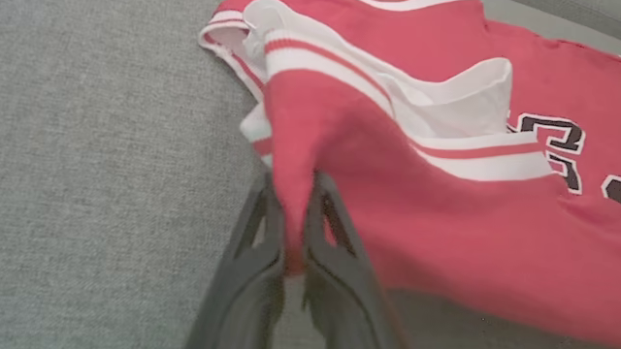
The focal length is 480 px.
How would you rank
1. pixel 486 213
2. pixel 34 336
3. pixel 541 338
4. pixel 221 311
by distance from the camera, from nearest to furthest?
pixel 221 311
pixel 34 336
pixel 486 213
pixel 541 338

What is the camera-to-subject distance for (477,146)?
0.18 meters

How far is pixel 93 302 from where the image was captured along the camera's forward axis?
137 millimetres

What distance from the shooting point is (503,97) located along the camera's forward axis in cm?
19.5

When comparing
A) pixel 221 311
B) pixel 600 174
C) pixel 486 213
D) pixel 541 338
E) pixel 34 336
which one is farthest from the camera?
pixel 600 174

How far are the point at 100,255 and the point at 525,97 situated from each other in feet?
0.80

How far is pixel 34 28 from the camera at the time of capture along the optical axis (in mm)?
182

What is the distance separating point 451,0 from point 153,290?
256mm

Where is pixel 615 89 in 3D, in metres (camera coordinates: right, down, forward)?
(0.214, -0.060, 0.332)

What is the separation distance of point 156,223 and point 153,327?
0.110ft

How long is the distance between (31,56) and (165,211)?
83 mm

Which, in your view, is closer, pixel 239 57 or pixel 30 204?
pixel 30 204

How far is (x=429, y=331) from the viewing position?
0.17 meters

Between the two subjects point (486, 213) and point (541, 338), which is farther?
point (541, 338)

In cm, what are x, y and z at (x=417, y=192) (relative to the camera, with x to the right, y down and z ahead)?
(3.2, 0.5, 14.2)

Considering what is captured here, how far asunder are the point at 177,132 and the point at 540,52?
25.9 cm

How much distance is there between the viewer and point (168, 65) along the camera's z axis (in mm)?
195

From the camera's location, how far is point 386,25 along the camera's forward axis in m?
0.27

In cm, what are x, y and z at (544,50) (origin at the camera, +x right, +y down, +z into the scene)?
(16.0, -8.5, 32.4)

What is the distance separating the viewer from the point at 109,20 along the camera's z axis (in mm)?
198

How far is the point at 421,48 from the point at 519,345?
16.1 cm

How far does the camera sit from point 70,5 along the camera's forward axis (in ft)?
0.64

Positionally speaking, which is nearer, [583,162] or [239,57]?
[239,57]
